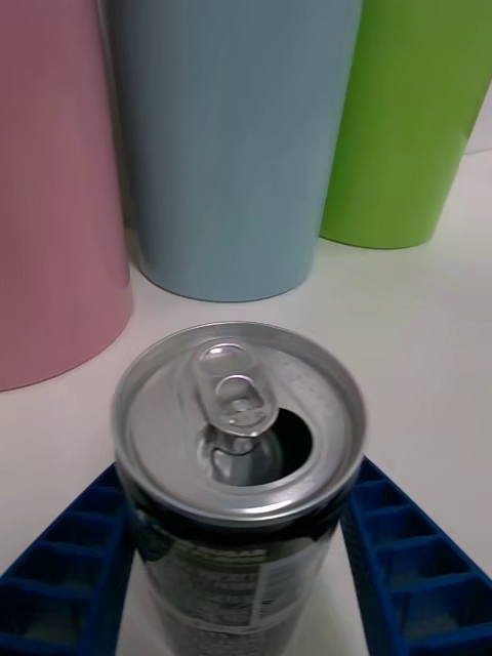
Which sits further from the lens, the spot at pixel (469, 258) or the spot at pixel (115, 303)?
the spot at pixel (469, 258)
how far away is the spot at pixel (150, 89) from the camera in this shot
0.219 m
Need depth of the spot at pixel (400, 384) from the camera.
0.238 m
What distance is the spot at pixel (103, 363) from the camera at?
0.243 m
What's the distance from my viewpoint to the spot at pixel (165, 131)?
0.230 m
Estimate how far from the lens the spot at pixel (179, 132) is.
0.227 m
